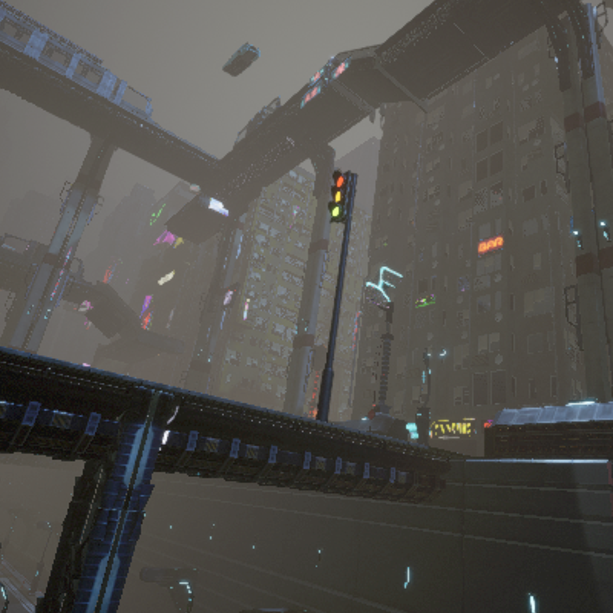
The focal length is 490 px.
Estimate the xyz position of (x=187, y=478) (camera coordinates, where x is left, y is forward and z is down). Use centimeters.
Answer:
(880, 3958, 1316)

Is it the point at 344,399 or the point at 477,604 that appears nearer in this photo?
the point at 477,604

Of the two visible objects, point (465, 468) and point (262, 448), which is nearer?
point (262, 448)

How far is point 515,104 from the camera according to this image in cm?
3932

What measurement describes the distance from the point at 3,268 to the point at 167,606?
40.1m

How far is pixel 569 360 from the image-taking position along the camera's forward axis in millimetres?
28836

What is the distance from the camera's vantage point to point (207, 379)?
55.0 metres

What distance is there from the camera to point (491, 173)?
37277mm

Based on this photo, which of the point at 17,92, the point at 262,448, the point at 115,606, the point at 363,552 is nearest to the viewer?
the point at 115,606

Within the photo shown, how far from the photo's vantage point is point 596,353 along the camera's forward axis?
20794 mm

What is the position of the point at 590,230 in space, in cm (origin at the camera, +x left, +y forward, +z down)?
(-1435, 2297, -384)

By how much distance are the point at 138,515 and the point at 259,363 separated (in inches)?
2328

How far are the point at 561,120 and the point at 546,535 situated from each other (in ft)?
111

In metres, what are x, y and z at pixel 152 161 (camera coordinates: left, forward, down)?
(16.14, 54.72, -15.69)

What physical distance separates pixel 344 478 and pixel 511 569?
6837 mm

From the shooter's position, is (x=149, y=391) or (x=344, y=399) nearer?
(x=149, y=391)

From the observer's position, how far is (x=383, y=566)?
2178cm

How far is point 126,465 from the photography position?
1329 cm

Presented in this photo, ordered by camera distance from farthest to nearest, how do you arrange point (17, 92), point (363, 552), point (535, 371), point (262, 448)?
point (17, 92)
point (535, 371)
point (363, 552)
point (262, 448)

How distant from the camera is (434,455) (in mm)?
19880

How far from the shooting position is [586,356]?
21.2 m

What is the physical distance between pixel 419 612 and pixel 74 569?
13433mm

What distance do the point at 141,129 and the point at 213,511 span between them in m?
36.4
